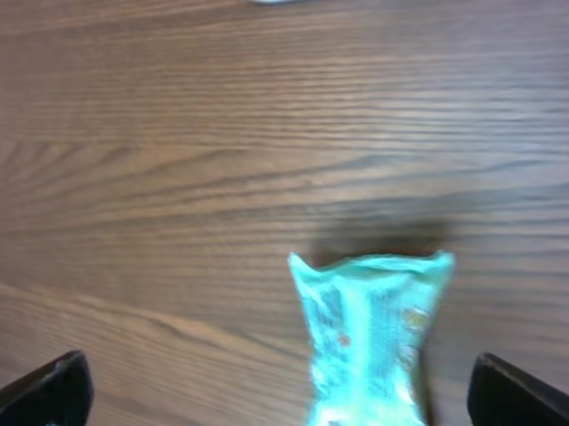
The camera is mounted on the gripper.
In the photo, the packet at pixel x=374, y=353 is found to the right of the gripper.
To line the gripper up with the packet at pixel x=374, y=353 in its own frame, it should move 5 cm right and 8 cm down.
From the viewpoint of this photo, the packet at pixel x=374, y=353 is 21 cm away.
